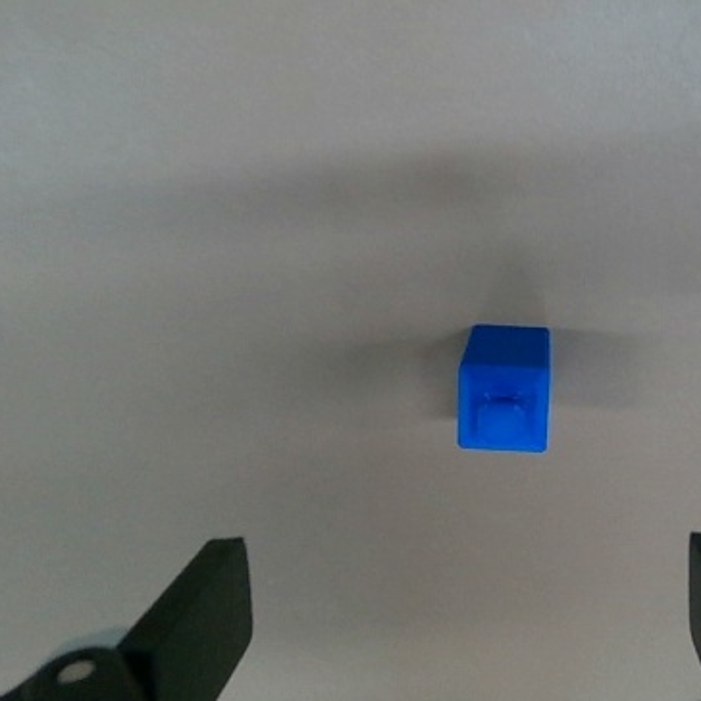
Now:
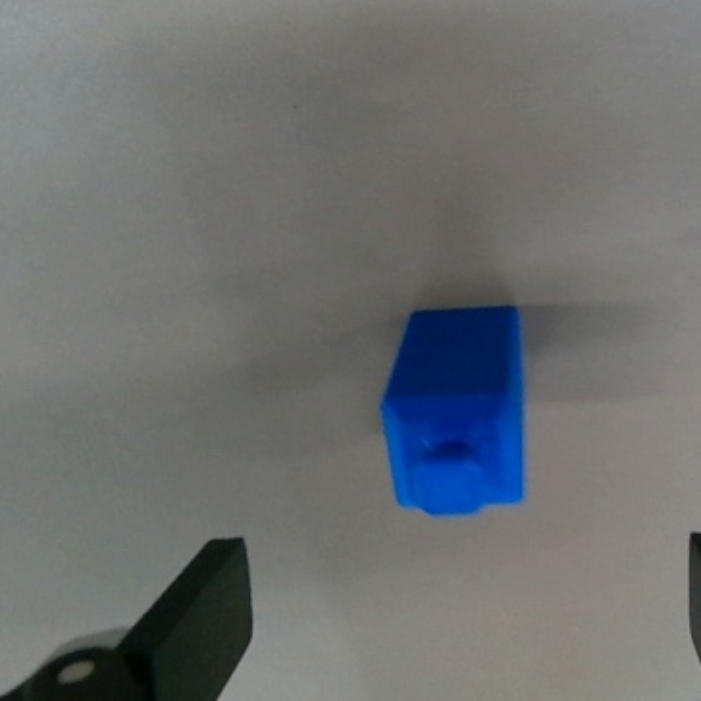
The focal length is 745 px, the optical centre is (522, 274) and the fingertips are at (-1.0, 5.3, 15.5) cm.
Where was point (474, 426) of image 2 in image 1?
[521, 387]
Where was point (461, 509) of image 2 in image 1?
[507, 444]
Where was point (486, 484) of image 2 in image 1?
[525, 429]
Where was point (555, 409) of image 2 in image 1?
[571, 409]
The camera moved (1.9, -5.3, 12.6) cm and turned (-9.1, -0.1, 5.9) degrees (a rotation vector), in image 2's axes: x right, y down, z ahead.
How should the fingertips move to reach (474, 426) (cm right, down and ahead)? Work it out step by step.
Match in image 1: (521, 387)
Lens distortion: small
With the camera's turn undone = (521, 387) rotated by (9.1, 0.1, -5.9) degrees = (528, 267)
Parallax in y = 267 − 426 = -159 px
Pixels from centre = 267 − 274 = -7 px
Depth = (focal length × move down − pixels from centre × move ahead) / parallax = (745 × (-5.3) − (-7) × 12.6) / (-159) = (-3948.5 − (-88.2)) / (-159) = -3860.3 / (-159) = 24.3 cm
Right of the camera = (x − centre x) × depth / focal length = (474 − 522) × 24.3 / 745 = -1.6 cm
Down from the camera = (y − centre y) × depth / focal length = (426 − 274) × 24.3 / 745 = 5.0 cm
From the fingertips = (right, down, depth) − fingertips = (-1.6, 5.0, 24.3) − (-1.0, 5.3, 15.5) = (-0.6, -0.3, 8.8) cm
Between the fingers? no
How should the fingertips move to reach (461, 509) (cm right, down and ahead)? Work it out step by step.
Match in image 1: (507, 444)
Lens distortion: small
With the camera's turn undone = (507, 444) rotated by (9.1, 0.1, -5.9) degrees = (520, 324)
Parallax in y = 324 − 509 = -185 px
Pixels from centre = 324 − 274 = 50 px
Depth = (focal length × move down − pixels from centre × move ahead) / parallax = (745 × (-5.3) − 50 × 12.6) / (-185) = (-3948.5 − 630) / (-185) = -4578.5 / (-185) = 24.7 cm
Right of the camera = (x − centre x) × depth / focal length = (461 − 522) × 24.7 / 745 = -2.0 cm
Down from the camera = (y − centre y) × depth / focal length = (509 − 274) × 24.7 / 745 = 7.8 cm
From the fingertips = (right, down, depth) − fingertips = (-2.0, 7.8, 24.7) − (-1.0, 5.3, 15.5) = (-1.0, 2.5, 9.2) cm
Between the fingers? no
